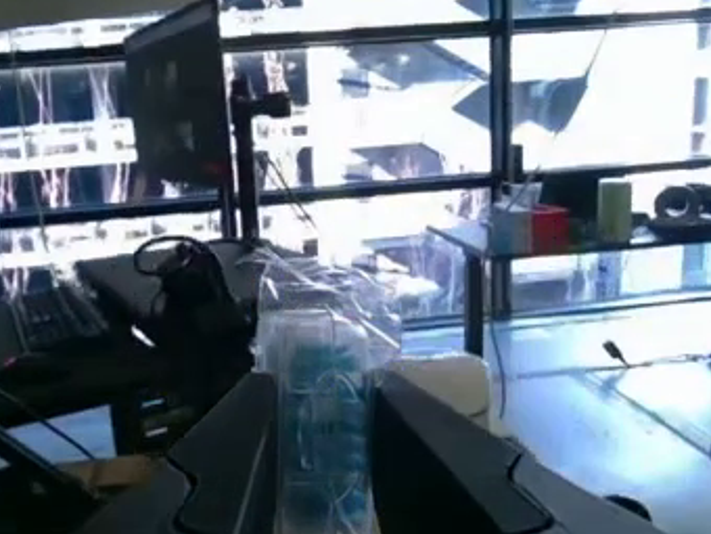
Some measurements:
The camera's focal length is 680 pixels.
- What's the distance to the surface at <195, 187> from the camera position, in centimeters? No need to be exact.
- 125 centimeters.
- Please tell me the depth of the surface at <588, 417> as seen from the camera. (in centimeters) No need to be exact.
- 283 centimeters.
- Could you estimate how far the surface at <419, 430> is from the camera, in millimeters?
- 82 millimeters.
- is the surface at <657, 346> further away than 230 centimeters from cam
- Yes.
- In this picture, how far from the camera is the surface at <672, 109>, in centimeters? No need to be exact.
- 388 centimeters.
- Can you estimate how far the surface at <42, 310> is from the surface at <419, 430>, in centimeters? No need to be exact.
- 133 centimeters.
